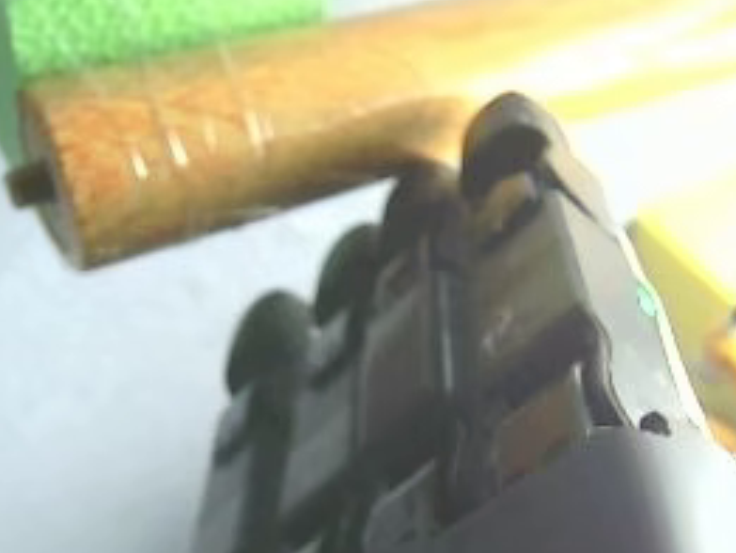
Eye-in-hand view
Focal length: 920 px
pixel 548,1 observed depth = 7 inches.
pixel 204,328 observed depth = 12 inches.
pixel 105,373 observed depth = 11 inches.
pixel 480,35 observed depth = 7 inches.
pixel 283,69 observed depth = 6 inches.
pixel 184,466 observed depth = 13 inches.
